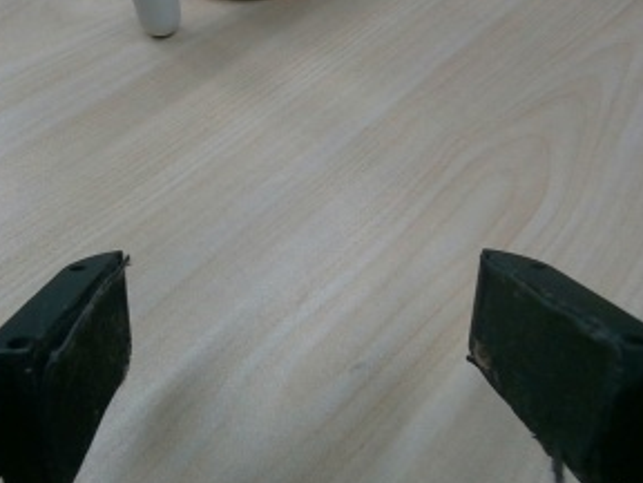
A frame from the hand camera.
Estimate depth: the spot at (x=461, y=352). Use inches. Leave out the unit. 5.1
Need depth of the spot at (x=396, y=34) from the camera. Use inches. Leave out the unit. 8.4
How far do you reckon the spot at (x=14, y=244) is from the spot at (x=336, y=251) in inches? Leave out the unit. 3.7
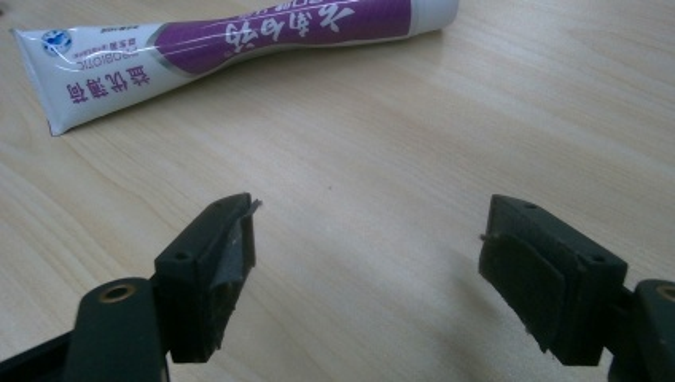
Estimate depth: the spot at (x=276, y=212). Use inches. Leave out the unit. 5.3
Need depth of the spot at (x=75, y=201) from the camera. Use inches. Leave out the unit. 5.7
How far do you reckon the spot at (x=448, y=81) is from the spot at (x=64, y=319) in inches? Leave out the unit. 7.0
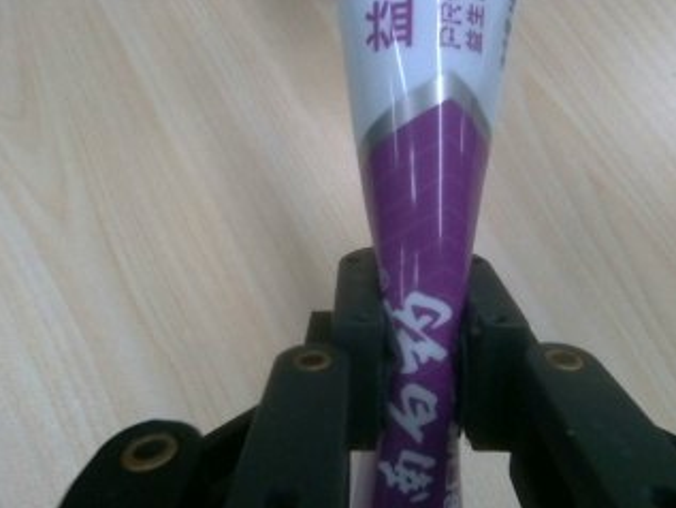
Estimate depth: the spot at (x=508, y=167). Use inches. Leave out the unit. 7.3
Need depth of the spot at (x=344, y=229) from the camera. Use inches. Leave out the unit. 6.9
How far do you reckon the spot at (x=395, y=483) is from the spot at (x=190, y=319) in inches? Leave out the unit. 4.2
